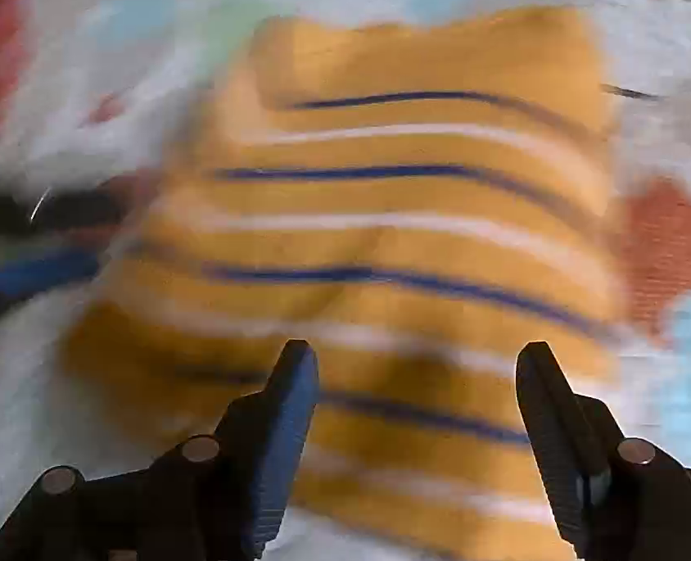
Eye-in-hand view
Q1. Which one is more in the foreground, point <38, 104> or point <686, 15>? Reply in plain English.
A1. Pretty sure it's point <686, 15>.

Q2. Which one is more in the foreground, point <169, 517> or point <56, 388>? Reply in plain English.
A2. Pretty sure it's point <169, 517>.

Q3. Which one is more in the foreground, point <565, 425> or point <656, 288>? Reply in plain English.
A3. Pretty sure it's point <565, 425>.

